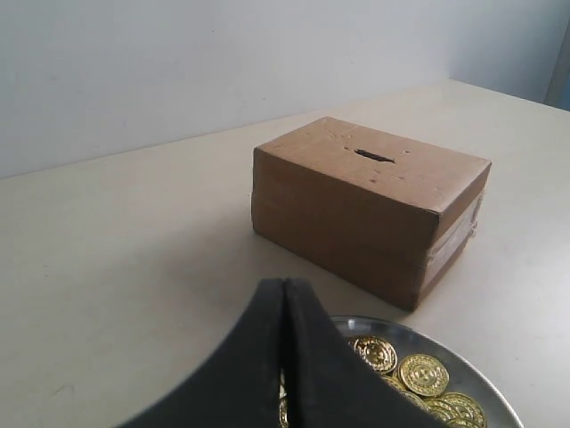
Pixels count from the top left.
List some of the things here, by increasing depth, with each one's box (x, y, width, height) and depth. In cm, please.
gold coin: [441, 392, 45, 36]; 30.8 cm
gold coin: [424, 399, 36, 23]; 30.9 cm
round metal tray: [331, 316, 193, 112]; 32.7 cm
gold coin: [398, 354, 51, 43]; 33.1 cm
gold coin: [354, 336, 43, 38]; 34.7 cm
brown cardboard box: [252, 118, 239, 191]; 36.8 cm

